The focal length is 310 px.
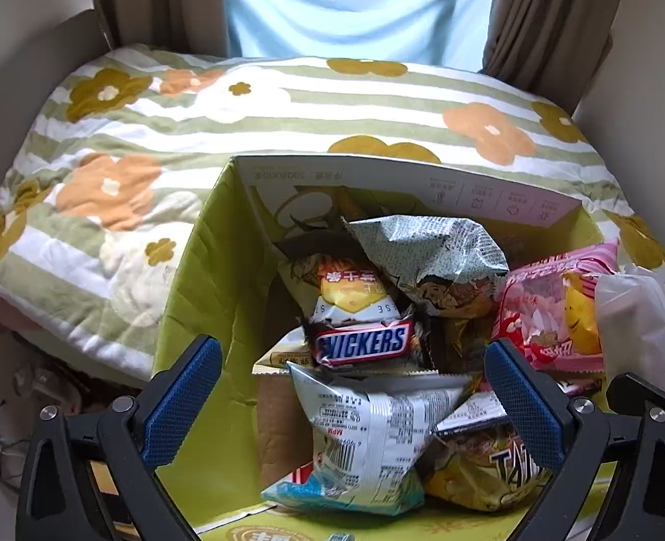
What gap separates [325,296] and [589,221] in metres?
0.239

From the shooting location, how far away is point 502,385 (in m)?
0.090

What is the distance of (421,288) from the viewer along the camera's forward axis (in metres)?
0.205

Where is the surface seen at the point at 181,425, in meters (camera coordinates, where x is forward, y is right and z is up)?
(0.079, -0.046, -0.048)

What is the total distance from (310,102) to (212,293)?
0.764 m

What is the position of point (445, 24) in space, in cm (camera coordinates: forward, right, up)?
(93.6, 45.5, 101.6)

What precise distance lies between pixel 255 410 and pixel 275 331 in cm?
7.4

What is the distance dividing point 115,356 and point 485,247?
0.575m

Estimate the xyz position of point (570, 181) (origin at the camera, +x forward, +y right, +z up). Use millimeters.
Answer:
(695, 698, 254)

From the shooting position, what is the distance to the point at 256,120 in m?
0.737

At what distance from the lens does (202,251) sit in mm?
185

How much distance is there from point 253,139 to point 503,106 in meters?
0.832

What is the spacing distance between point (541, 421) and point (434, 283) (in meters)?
0.140

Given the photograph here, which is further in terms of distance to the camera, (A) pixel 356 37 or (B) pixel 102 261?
(A) pixel 356 37

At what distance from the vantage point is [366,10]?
922 mm

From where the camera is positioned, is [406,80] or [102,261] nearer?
[102,261]

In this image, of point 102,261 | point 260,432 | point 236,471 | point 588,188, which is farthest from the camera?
point 588,188

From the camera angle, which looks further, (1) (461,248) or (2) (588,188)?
(2) (588,188)

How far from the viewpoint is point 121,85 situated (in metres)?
0.734

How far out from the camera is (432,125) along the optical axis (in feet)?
2.508

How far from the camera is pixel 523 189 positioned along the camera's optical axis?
219mm

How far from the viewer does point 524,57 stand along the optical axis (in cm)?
88.8

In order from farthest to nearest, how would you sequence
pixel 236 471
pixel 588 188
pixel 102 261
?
pixel 588 188, pixel 102 261, pixel 236 471
